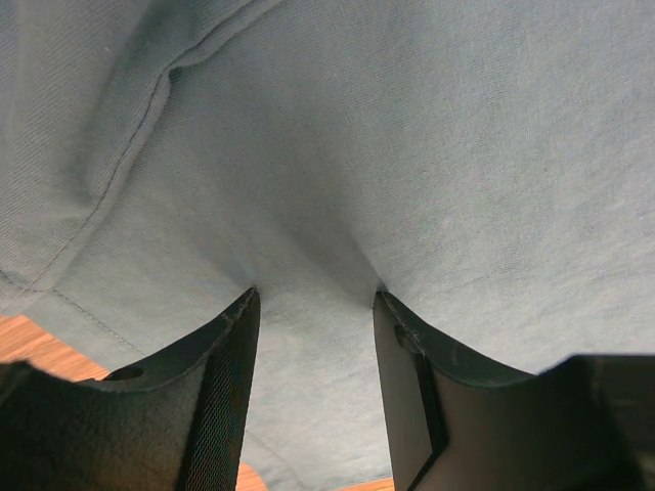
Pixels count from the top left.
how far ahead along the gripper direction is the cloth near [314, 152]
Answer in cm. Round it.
Close to 1 cm.
